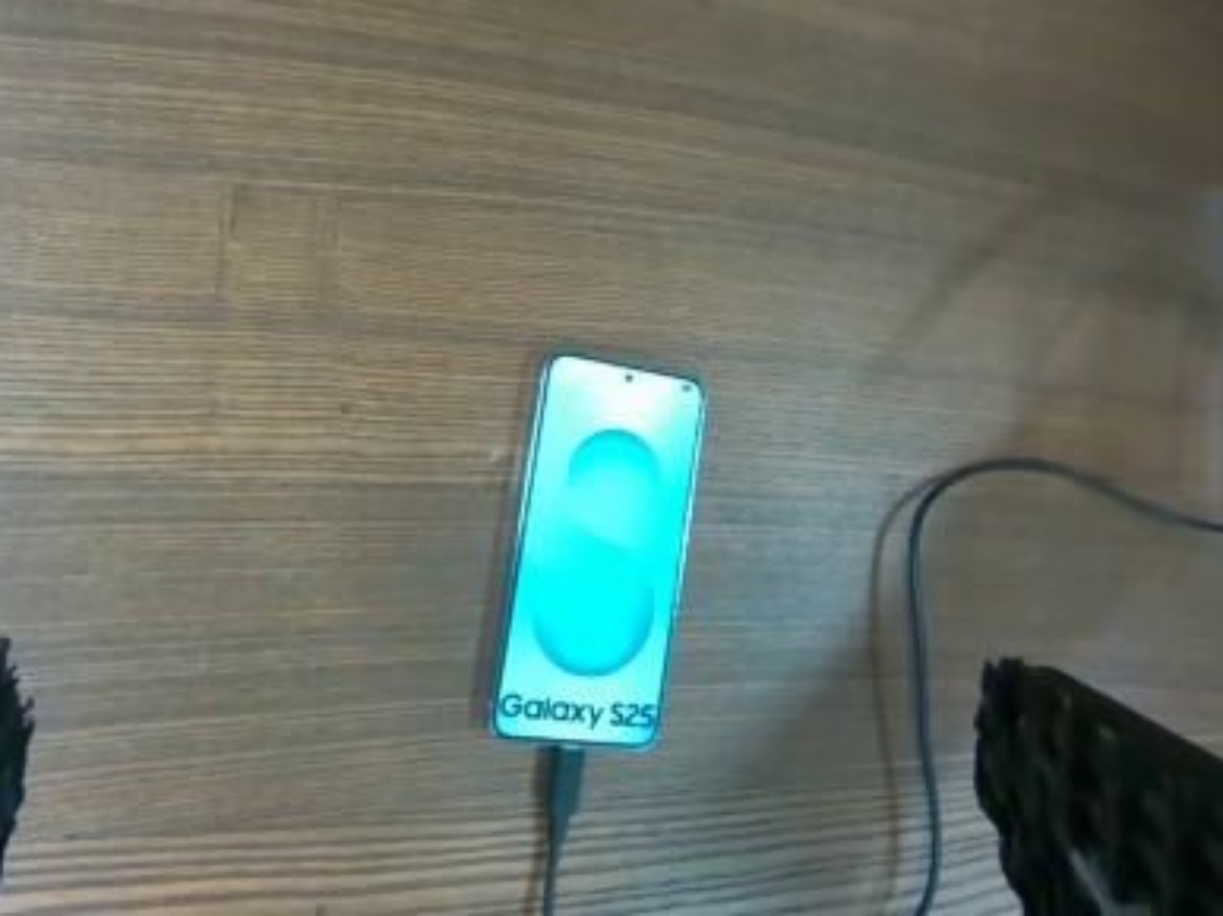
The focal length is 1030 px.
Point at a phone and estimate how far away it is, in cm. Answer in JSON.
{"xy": [598, 566], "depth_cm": 39.5}
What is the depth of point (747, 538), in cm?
42.8
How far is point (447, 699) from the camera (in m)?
0.377
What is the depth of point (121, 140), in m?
0.350
